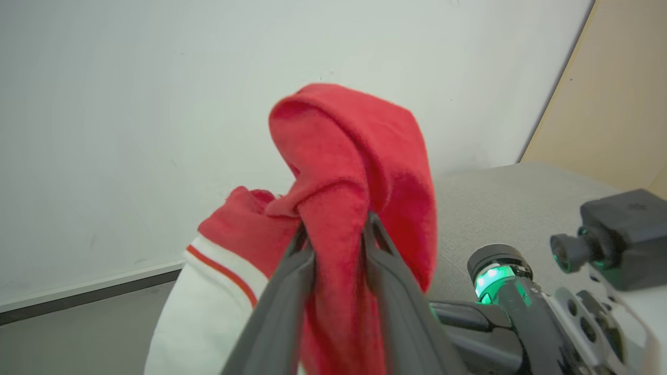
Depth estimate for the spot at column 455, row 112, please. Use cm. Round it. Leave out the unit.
105

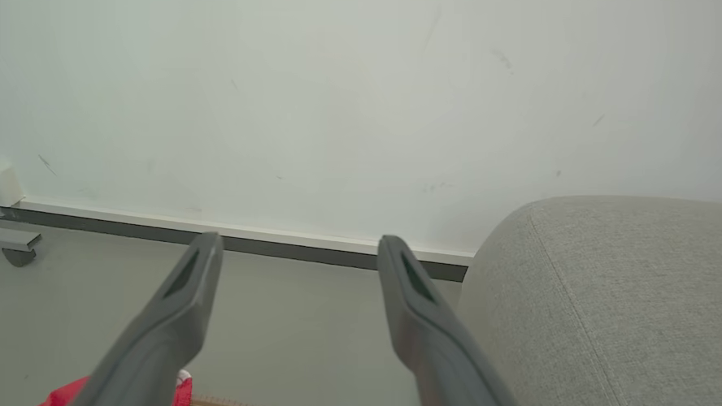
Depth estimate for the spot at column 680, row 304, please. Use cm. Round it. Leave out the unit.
30

